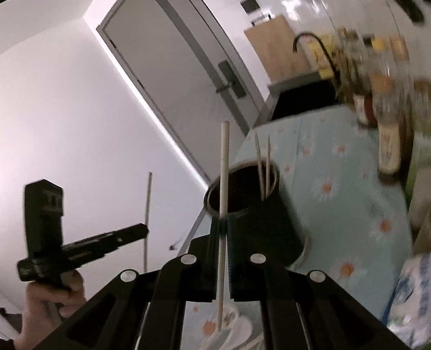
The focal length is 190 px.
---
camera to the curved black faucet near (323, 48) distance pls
approx. 65.2 cm
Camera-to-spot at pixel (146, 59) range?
approx. 125.0 cm
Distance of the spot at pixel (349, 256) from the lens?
approx. 22.3 cm
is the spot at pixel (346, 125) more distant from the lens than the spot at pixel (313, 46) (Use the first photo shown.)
no
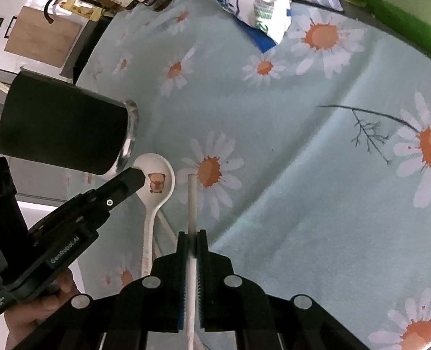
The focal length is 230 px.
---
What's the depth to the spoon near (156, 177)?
approx. 19.9 cm
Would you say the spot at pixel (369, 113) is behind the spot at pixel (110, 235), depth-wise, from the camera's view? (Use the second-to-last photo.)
yes
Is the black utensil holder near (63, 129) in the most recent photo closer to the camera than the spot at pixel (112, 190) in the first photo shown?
yes
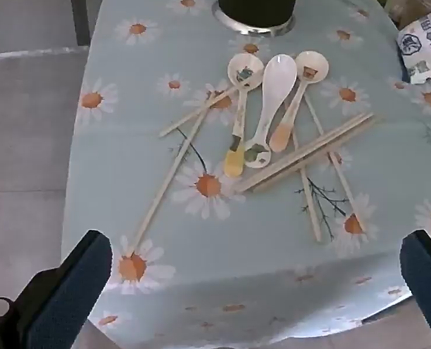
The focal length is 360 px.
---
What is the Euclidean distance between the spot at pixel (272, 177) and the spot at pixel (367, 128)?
approx. 13.9 cm
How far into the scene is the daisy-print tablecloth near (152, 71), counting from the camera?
approx. 39.2 cm
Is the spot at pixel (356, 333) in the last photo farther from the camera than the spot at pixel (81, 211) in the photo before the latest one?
yes
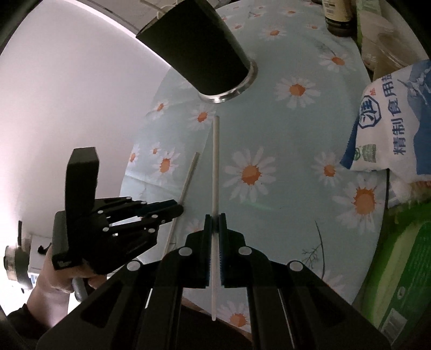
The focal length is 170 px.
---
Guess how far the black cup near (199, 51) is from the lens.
approx. 16.0 cm
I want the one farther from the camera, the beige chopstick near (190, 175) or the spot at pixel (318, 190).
the beige chopstick near (190, 175)
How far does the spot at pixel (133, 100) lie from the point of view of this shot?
approx. 129.8 cm
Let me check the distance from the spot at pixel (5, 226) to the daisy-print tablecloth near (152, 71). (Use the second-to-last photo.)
approx. 110.8 cm
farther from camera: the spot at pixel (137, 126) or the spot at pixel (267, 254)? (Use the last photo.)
the spot at pixel (137, 126)
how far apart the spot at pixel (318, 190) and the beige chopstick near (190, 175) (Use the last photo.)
approx. 17.2 cm
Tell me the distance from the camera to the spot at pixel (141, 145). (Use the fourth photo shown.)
approx. 34.6 cm
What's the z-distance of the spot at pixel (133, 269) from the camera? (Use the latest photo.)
approx. 6.3 cm
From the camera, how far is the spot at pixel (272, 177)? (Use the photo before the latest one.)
approx. 32.5 cm
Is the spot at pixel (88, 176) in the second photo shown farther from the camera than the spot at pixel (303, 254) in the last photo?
yes
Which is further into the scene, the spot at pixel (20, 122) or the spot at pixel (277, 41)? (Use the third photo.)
the spot at pixel (20, 122)
